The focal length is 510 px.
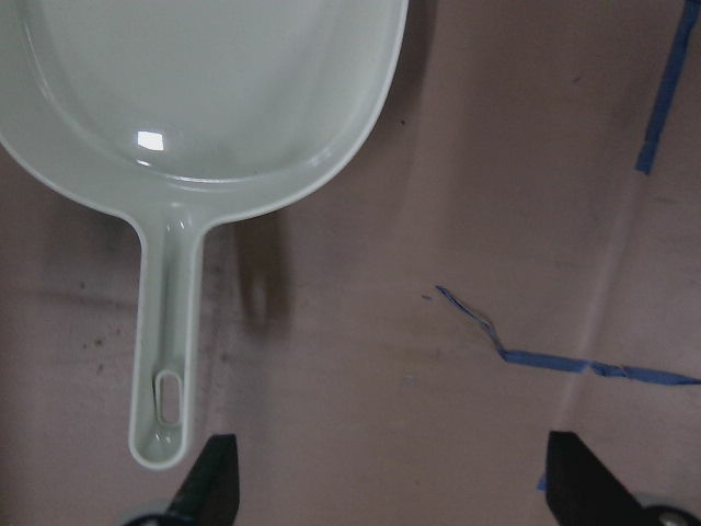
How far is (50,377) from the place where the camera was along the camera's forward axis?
34.9 centimetres

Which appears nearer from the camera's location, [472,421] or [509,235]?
[509,235]

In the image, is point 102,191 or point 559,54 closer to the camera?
point 102,191

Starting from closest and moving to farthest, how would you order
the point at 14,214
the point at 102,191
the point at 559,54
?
1. the point at 102,191
2. the point at 559,54
3. the point at 14,214

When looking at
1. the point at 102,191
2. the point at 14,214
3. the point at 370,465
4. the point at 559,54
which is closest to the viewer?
the point at 102,191

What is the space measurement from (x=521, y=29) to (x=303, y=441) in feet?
0.993

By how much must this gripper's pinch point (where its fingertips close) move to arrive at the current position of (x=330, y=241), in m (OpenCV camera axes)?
(-0.026, -0.071, 0.168)

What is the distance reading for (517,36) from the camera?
29.8 cm

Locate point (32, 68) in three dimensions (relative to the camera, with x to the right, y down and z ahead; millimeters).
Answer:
(-190, -115, 300)

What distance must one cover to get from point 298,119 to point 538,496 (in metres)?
0.317

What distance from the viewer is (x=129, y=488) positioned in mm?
371

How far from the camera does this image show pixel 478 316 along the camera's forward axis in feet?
1.118

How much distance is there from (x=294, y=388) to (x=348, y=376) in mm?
39

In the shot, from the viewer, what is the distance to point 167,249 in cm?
26.0

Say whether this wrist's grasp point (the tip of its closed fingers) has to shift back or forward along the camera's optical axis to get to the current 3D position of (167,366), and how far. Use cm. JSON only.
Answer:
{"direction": "forward", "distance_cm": 10.3}

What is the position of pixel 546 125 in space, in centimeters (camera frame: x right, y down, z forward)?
(11.8, -8.4, 31.1)

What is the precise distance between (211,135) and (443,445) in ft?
0.860

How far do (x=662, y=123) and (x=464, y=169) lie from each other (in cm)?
12.3

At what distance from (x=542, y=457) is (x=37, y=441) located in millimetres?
362

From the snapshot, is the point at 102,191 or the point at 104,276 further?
the point at 104,276

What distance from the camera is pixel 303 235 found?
326 mm

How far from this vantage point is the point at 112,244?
327 millimetres

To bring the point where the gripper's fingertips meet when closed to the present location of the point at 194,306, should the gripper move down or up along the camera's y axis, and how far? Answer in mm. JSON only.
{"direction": "up", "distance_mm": 36}

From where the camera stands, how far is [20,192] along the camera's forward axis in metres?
0.318

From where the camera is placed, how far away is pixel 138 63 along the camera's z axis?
298 mm

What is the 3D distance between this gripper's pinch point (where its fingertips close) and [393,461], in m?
0.225

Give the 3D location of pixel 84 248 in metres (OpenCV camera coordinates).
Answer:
(-0.172, -0.010, 0.328)
